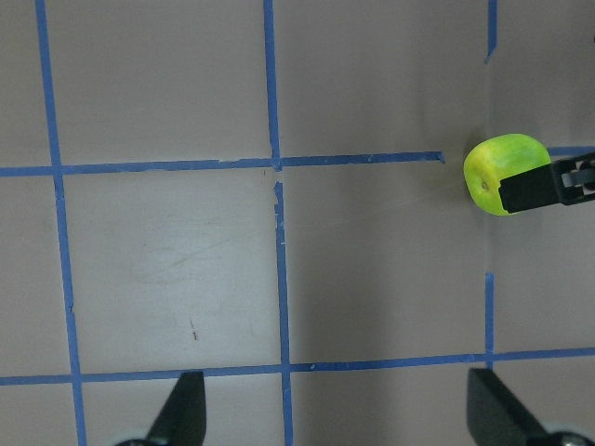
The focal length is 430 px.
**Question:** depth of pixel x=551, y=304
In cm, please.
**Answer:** 50.3

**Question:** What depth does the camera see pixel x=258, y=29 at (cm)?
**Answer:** 45.8

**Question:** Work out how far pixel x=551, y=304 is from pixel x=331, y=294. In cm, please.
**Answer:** 26.0

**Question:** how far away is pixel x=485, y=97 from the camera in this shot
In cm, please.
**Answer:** 47.4

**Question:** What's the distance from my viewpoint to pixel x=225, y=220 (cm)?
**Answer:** 47.9

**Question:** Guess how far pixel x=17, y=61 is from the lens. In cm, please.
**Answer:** 45.3

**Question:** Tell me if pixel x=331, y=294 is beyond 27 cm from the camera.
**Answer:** yes

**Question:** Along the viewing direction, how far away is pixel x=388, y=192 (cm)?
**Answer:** 48.2

